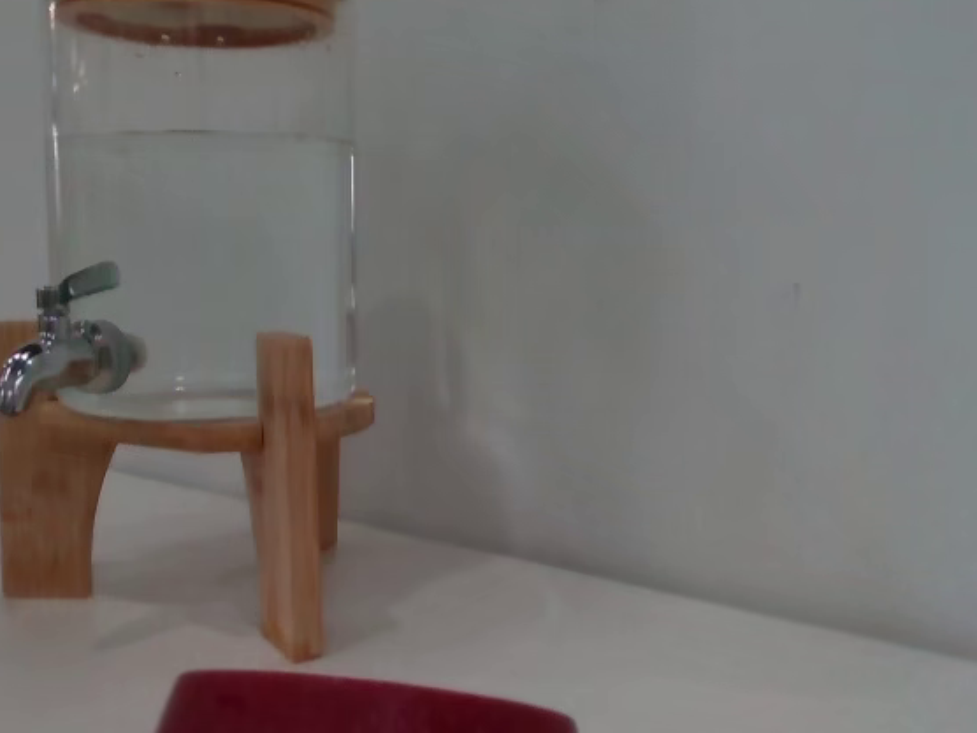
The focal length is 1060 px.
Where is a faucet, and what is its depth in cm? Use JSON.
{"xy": [92, 355], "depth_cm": 47.6}
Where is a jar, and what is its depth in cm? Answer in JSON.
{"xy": [201, 29], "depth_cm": 47.3}
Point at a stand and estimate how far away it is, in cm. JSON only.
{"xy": [51, 450], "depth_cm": 54.3}
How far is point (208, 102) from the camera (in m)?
0.480
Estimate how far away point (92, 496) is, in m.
0.553
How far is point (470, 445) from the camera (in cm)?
64.7
